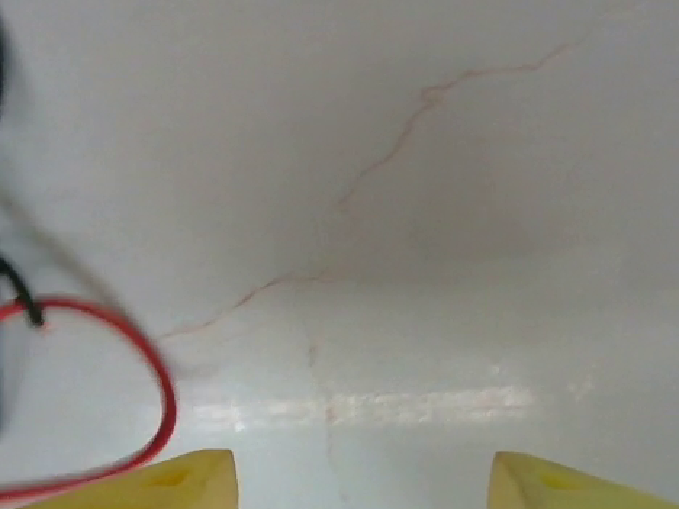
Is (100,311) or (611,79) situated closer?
(611,79)

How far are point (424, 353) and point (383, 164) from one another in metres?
0.043

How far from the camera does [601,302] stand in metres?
0.120

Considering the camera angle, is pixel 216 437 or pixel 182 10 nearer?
pixel 182 10

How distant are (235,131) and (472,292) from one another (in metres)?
0.061

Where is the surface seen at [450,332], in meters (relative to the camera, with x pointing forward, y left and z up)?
(0.126, -0.025, -0.018)

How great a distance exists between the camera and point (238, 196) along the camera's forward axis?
12.6 centimetres

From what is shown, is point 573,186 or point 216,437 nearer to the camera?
point 573,186

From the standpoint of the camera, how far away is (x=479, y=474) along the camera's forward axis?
133 mm

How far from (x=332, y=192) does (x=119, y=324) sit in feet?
0.200

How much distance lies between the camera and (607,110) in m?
0.112

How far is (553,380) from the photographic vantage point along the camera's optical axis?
12.6 cm

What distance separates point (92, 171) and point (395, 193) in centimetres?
6.8

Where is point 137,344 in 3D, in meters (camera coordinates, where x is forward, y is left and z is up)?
(0.138, 0.049, -0.022)

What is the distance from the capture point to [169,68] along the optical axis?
122mm

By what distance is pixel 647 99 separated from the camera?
0.361ft

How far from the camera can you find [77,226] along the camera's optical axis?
0.435 feet

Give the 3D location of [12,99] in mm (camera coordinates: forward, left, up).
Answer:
(128, 72, 34)

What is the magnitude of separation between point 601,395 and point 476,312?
0.113ft

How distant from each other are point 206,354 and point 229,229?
0.102 ft

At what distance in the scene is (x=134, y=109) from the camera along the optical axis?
125 mm
